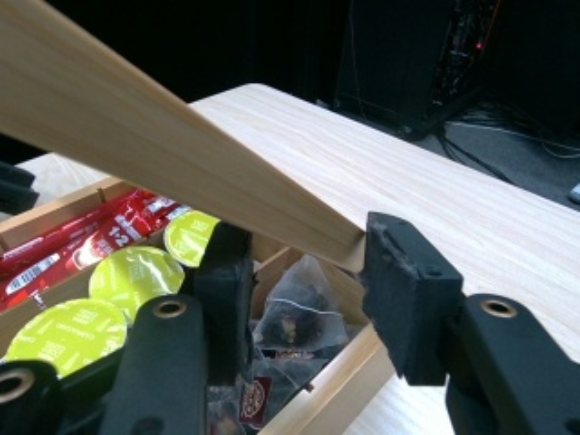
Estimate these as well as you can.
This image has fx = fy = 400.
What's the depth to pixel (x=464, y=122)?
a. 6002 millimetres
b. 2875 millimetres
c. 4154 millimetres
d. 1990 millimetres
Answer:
d. 1990 millimetres
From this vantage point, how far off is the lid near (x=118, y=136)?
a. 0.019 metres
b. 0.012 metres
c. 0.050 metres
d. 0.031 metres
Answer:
c. 0.050 metres
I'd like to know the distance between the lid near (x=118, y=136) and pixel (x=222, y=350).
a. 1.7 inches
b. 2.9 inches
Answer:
a. 1.7 inches
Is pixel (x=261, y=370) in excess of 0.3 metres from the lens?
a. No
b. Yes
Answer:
a. No
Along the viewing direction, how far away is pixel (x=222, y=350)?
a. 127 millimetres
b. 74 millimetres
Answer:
b. 74 millimetres
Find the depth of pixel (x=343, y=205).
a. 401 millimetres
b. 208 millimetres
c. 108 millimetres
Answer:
a. 401 millimetres
